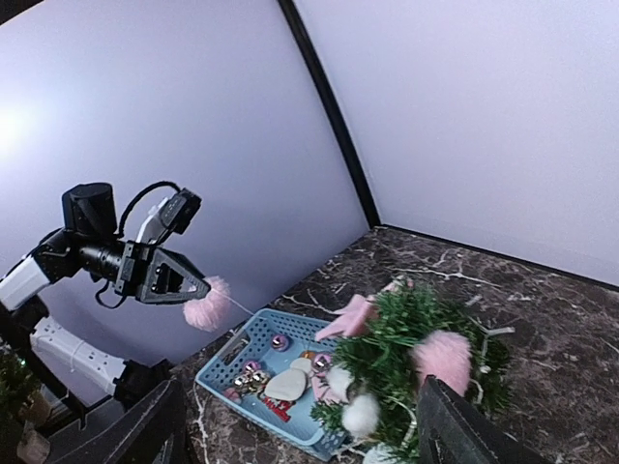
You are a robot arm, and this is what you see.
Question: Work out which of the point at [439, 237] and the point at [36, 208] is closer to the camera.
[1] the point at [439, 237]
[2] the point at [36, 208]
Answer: [2]

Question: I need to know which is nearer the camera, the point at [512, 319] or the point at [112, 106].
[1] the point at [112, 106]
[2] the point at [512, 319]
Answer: [2]

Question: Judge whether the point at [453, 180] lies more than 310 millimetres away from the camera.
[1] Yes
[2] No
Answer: [1]

